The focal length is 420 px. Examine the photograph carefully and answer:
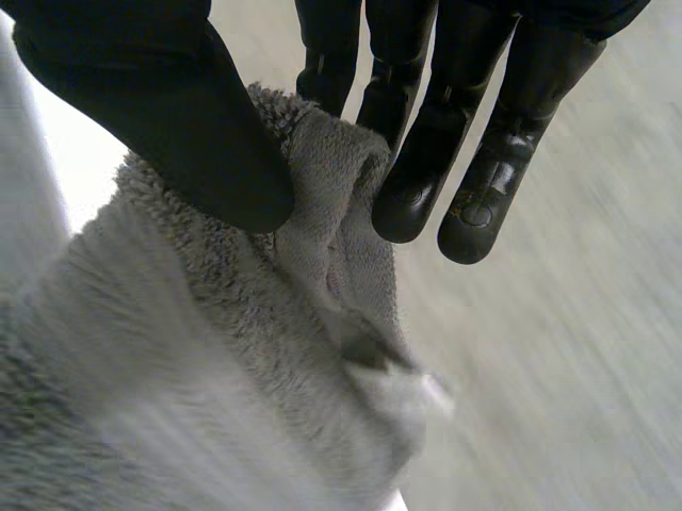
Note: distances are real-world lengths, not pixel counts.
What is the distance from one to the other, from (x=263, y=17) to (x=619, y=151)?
23.04 inches

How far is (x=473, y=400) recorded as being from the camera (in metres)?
0.54

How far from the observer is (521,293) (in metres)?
0.53

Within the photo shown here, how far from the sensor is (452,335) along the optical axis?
1.817 feet

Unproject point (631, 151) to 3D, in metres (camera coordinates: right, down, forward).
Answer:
(0.358, -0.122, 0.506)

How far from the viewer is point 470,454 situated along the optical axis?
53.1cm

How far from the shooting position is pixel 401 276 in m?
0.58

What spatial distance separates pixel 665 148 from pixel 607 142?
0.198 ft

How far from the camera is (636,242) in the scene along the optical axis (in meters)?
0.49

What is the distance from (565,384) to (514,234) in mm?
193

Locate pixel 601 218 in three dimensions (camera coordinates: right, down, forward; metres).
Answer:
(0.323, -0.041, 0.510)

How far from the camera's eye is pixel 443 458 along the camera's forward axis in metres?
0.54

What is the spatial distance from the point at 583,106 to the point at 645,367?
0.33 meters

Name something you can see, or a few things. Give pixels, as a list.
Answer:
- towel [214, 363]

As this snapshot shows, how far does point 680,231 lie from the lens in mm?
481
